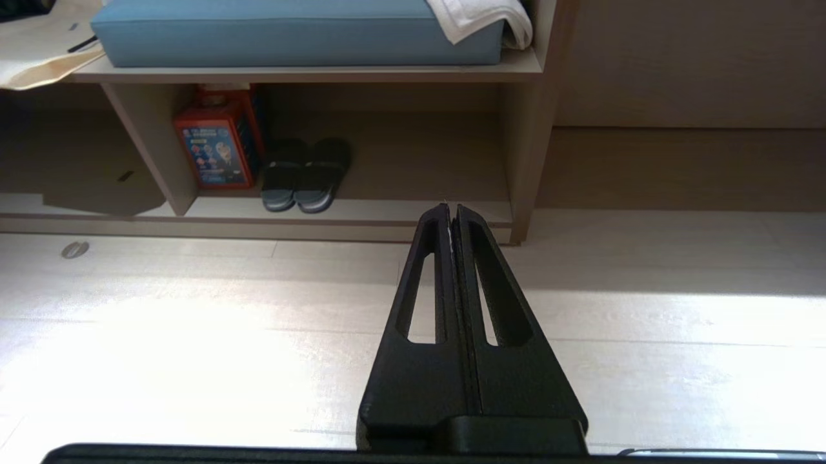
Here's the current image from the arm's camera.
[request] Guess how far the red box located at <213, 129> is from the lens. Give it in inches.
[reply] About 37.4 in.
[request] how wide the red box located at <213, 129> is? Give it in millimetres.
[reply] About 158 mm.
